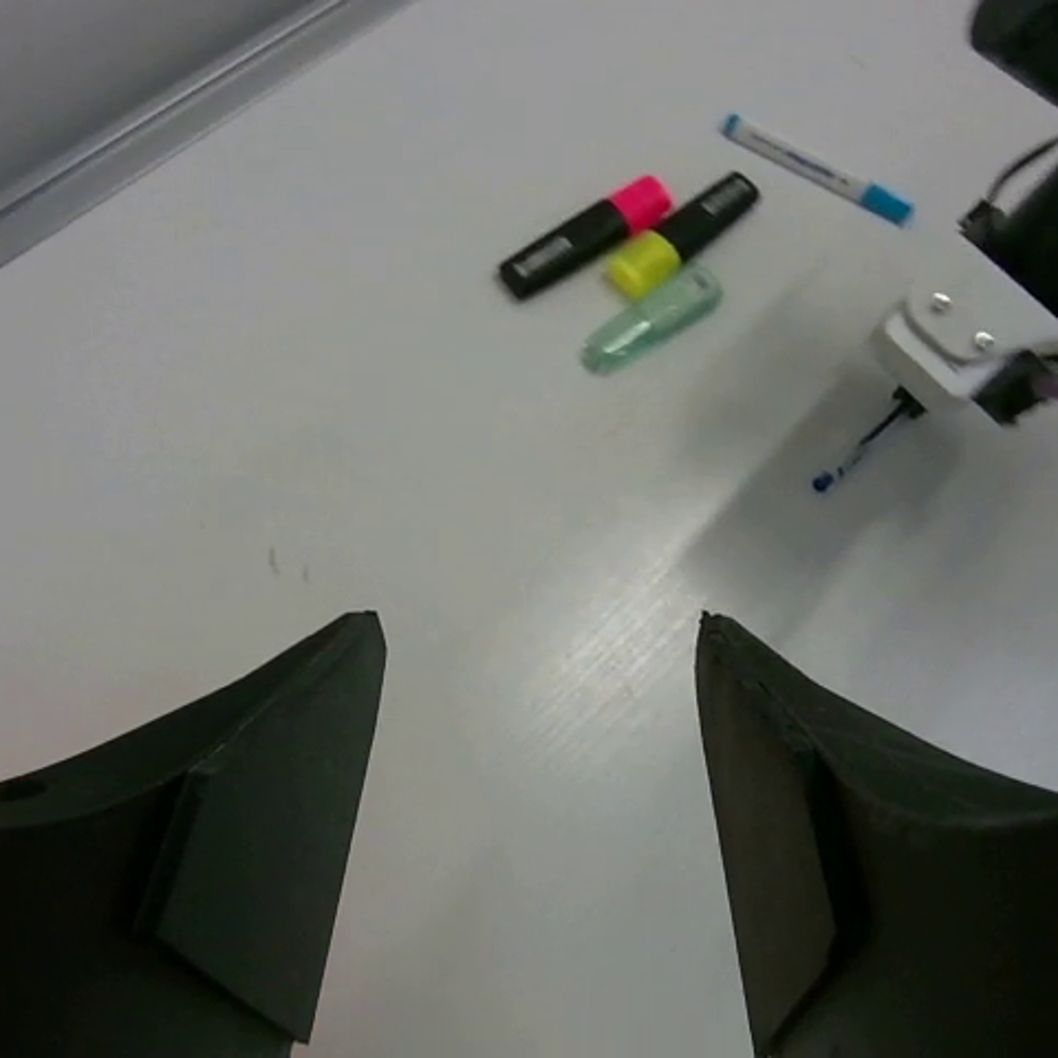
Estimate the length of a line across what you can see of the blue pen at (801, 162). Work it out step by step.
True span: about 12.4 cm
Endpoints: (723, 123), (908, 215)
Span in the image = sqrt((908 - 723)^2 + (215 - 123)^2) = 207 px
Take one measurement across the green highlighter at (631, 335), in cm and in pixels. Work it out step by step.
True span: about 8.6 cm
Endpoints: (586, 367), (714, 278)
Span in the image = sqrt((714 - 586)^2 + (367 - 278)^2) = 156 px
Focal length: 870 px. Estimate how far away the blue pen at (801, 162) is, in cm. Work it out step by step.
Distance from the camera = focal length * true span / span in the image = 870 * 12.4 / 207 = 52.1 cm
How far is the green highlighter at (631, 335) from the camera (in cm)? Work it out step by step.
Distance from the camera = focal length * true span / span in the image = 870 * 8.6 / 156 = 48.0 cm
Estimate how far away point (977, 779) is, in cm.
7.8
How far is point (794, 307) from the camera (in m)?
0.483
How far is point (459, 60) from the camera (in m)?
0.516
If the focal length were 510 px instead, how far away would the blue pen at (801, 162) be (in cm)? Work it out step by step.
Distance from the camera = focal length * true span / span in the image = 510 * 12.4 / 207 = 30.6 cm
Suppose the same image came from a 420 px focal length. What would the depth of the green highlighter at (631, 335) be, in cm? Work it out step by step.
Distance from the camera = focal length * true span / span in the image = 420 * 8.6 / 156 = 23.2 cm
